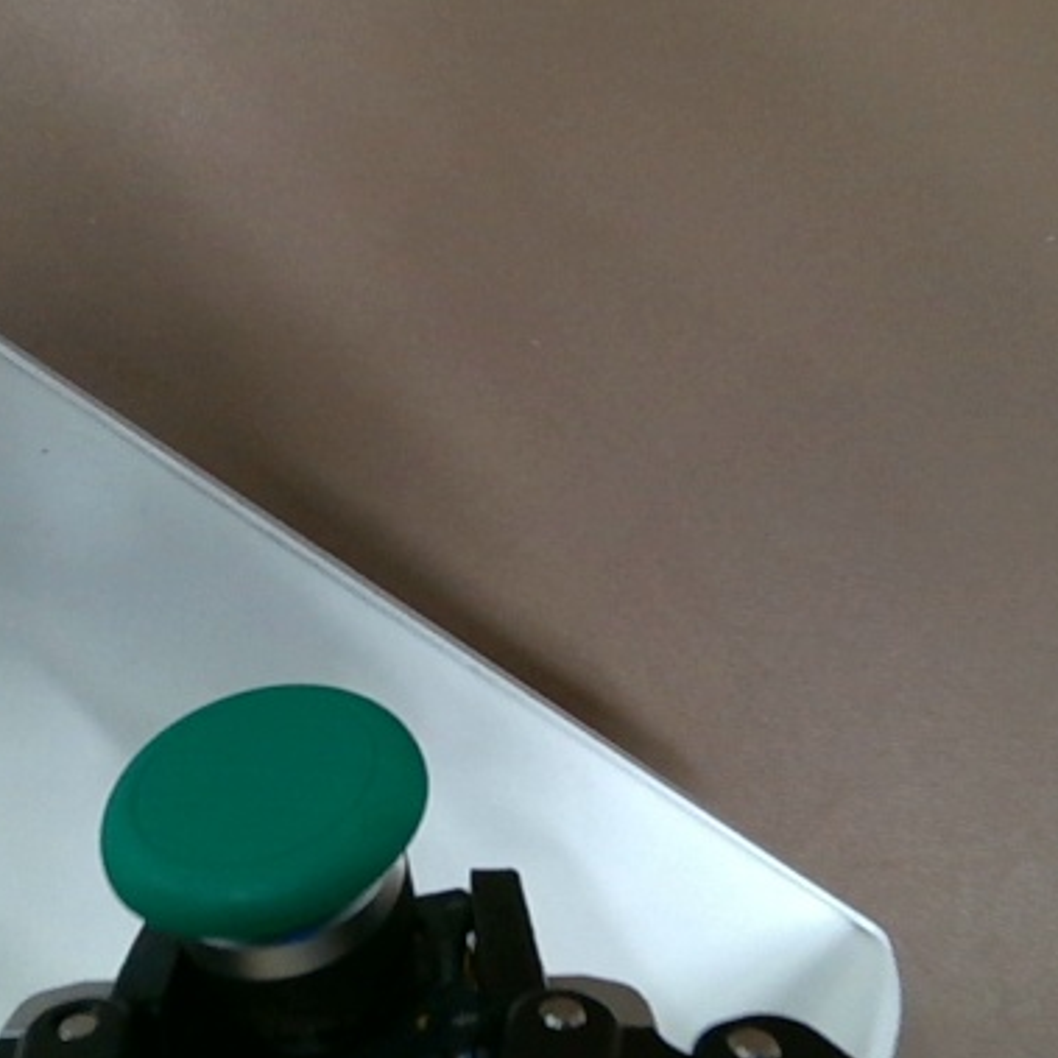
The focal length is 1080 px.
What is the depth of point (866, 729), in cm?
28.8
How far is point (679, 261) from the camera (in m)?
0.293
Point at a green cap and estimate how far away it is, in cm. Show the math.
Pixel: (274, 802)
Edges: (151, 923), (372, 702)
Apparent size = √((372 − 151)² + (923 − 702)²) = 313 px
True size ≈ 3.7 cm
Distance = focal length × true size / apparent size = 1080 × 3.7 / 313 = 12.8 cm
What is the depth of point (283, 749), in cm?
13.3
